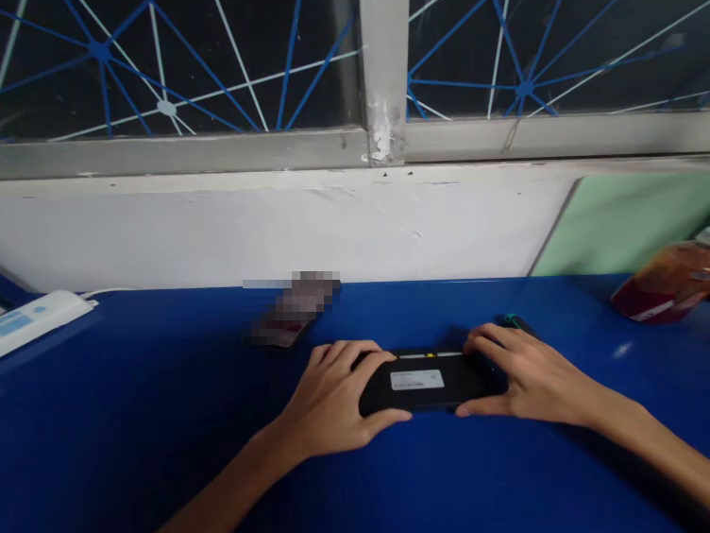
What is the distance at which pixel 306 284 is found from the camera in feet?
1.507

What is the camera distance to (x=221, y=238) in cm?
42.0

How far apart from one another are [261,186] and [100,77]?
0.256 meters

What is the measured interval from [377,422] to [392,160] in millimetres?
400

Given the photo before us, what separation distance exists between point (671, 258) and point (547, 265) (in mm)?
169

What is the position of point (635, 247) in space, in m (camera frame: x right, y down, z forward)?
(0.457, -0.040, 0.451)

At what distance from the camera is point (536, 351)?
0.295m

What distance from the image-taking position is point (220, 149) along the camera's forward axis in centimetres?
39.0

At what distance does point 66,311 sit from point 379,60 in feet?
2.128

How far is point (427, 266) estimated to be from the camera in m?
0.492

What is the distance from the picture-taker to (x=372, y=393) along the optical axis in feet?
1.098

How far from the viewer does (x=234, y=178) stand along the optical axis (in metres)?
0.400

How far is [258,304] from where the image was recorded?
42.2 cm

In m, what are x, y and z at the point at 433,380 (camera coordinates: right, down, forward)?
(0.087, 0.161, 0.346)

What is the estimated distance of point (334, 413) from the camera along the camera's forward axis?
0.294m

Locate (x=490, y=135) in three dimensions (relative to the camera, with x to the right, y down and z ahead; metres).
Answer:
(0.205, -0.259, 0.394)

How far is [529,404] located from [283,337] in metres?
0.288

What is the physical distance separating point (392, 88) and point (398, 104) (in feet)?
0.079
